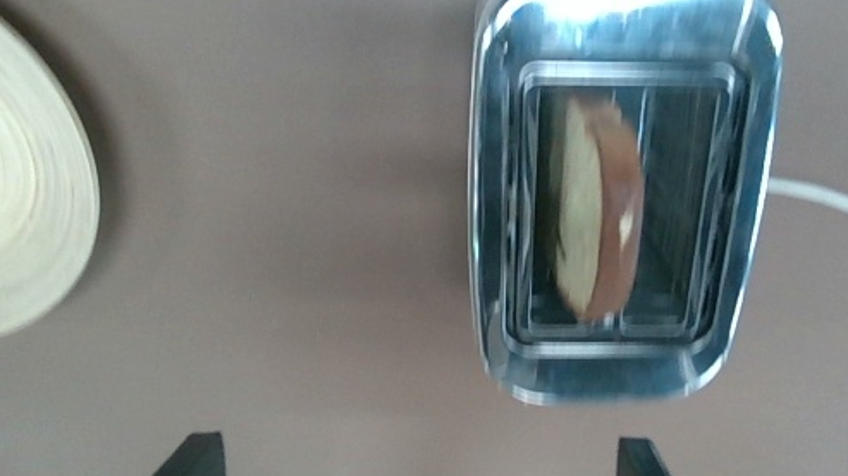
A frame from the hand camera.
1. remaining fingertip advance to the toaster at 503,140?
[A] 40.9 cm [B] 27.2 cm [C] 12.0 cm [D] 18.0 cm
D
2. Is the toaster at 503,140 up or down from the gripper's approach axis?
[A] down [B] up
B
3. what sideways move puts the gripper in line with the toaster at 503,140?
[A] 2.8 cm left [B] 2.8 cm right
B
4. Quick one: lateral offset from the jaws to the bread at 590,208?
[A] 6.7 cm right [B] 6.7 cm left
A
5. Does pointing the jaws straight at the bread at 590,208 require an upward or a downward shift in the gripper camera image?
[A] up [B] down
A
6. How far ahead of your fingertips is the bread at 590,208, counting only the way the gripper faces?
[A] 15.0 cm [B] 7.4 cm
A
